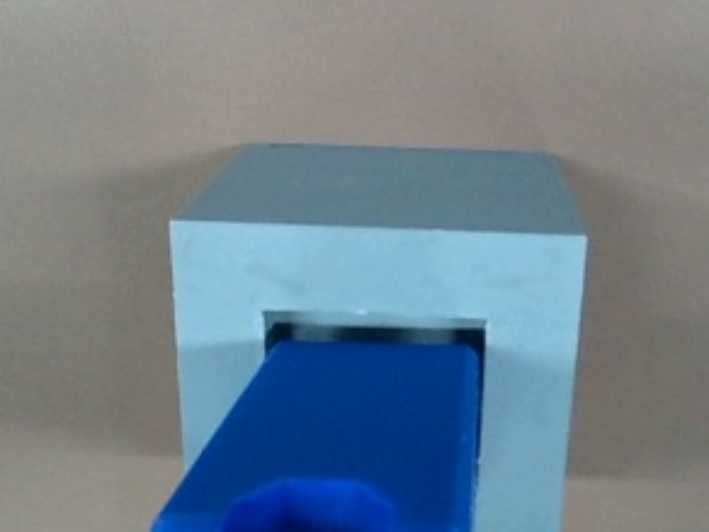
**Question:** How far is the spot at pixel (375, 88) from me, looking through this camera? Round it.
**Answer:** 27 cm

**Question:** How far is the spot at pixel (268, 341) from where the picture was taken? Round it.
**Answer:** 21 cm

**Question:** camera to the spot at pixel (93, 171) distance pls
Round it.
**Answer:** 28 cm

**Question:** Depth estimate for the spot at pixel (637, 100), please. Round it.
**Answer:** 26 cm

**Question:** Report the depth value at the spot at pixel (142, 234). Round it.
**Answer:** 29 cm

**Question:** Would you say the spot at pixel (236, 214) is behind the spot at pixel (246, 98), depth-wise, from the camera's view? Answer yes or no.
**Answer:** No

**Question:** dist the spot at pixel (637, 100) to the spot at pixel (246, 98)? Round it.
**Answer:** 11 cm

